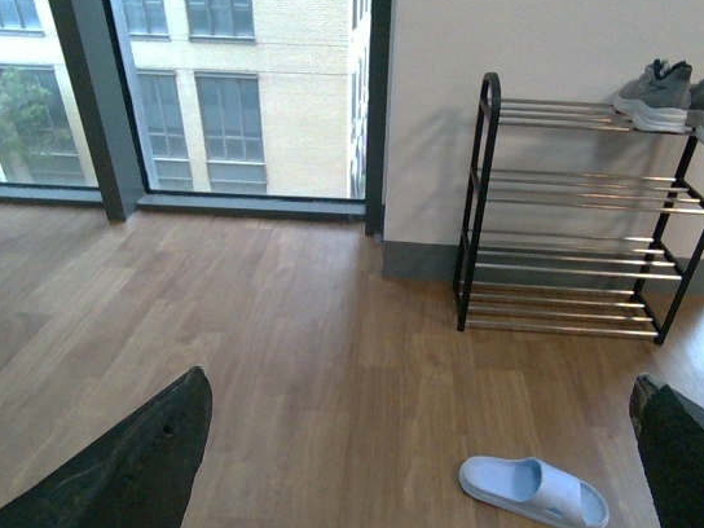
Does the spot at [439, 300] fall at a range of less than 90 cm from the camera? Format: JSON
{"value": false}
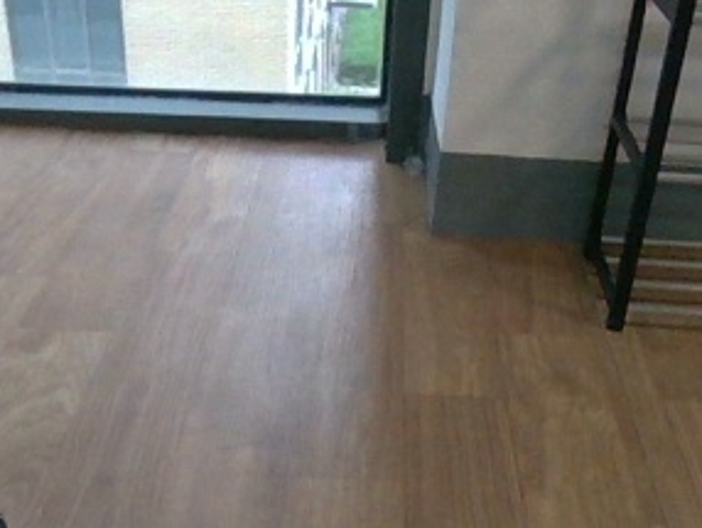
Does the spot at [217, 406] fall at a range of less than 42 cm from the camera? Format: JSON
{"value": false}
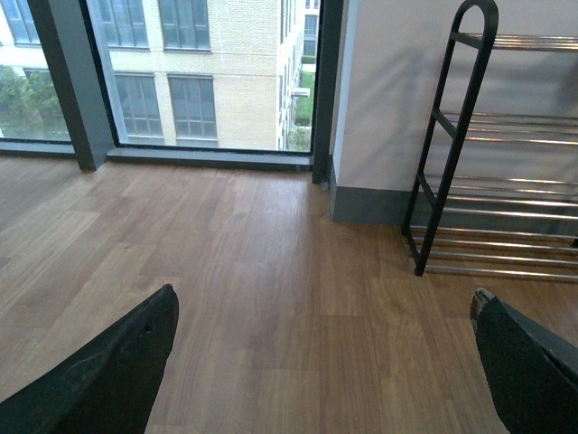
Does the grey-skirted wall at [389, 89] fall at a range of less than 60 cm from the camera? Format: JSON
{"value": false}
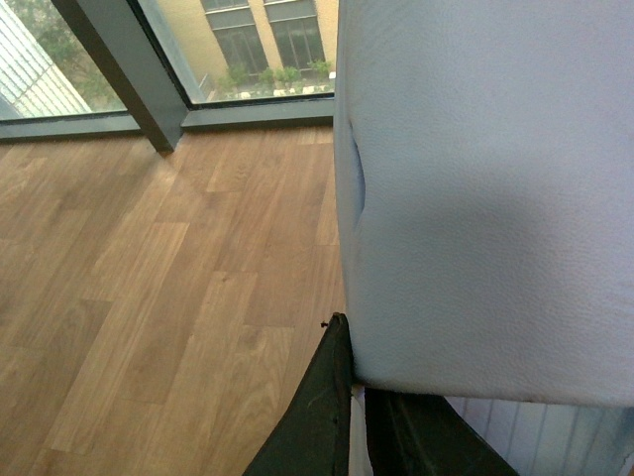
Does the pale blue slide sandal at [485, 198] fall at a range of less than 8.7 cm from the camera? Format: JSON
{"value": true}
